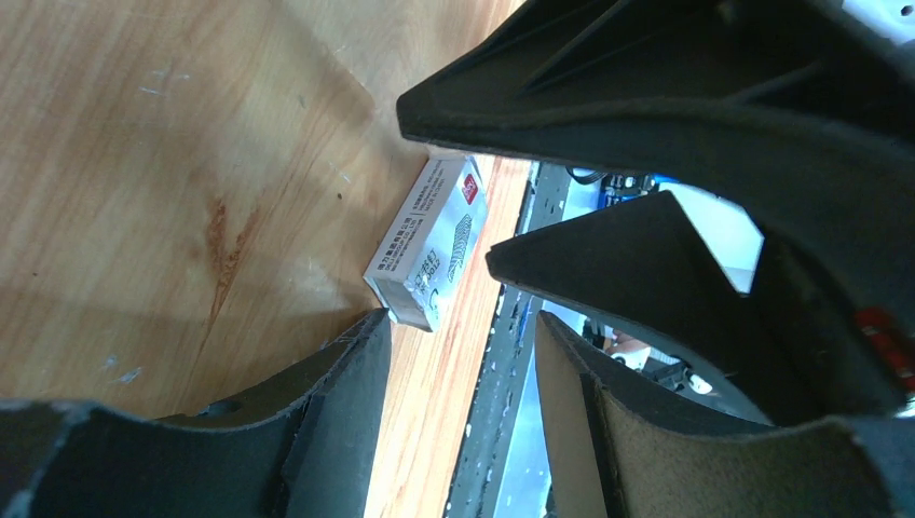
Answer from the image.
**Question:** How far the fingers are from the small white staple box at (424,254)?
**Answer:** ~1.0 inches

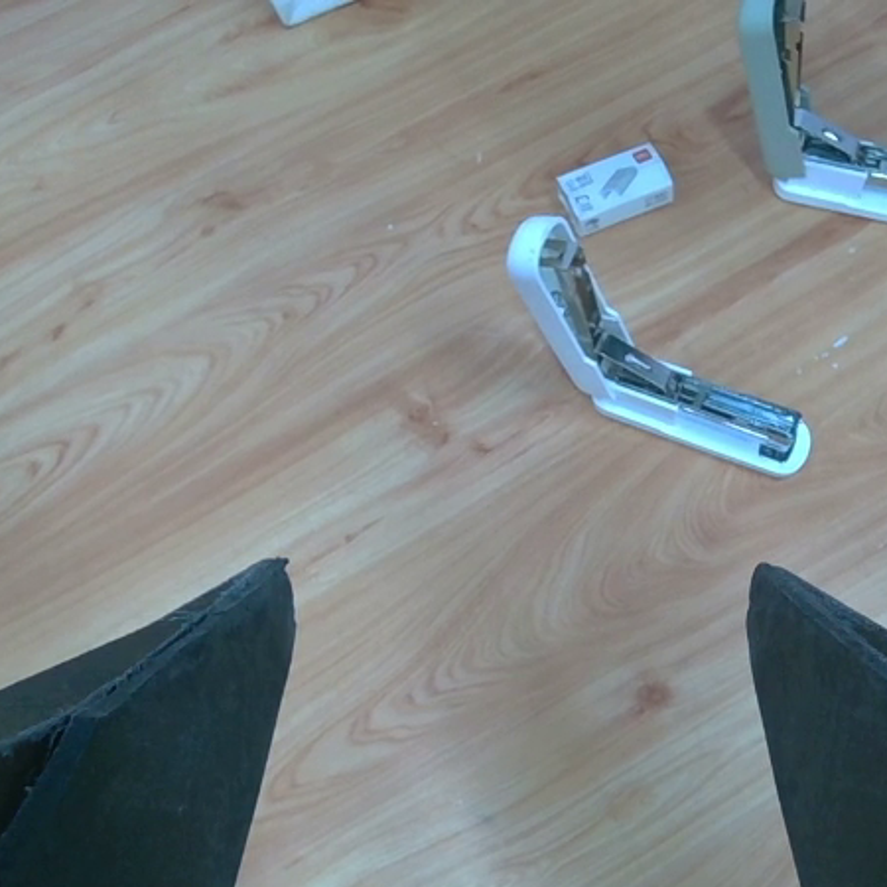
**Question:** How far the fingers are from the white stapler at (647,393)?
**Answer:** ~10.0 inches

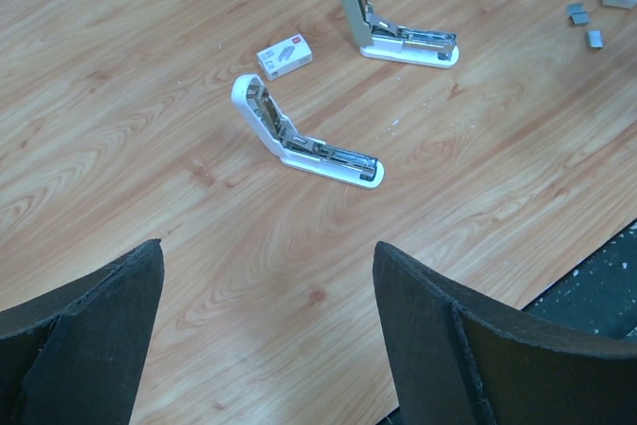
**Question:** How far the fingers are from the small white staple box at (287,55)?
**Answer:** ~13.6 inches

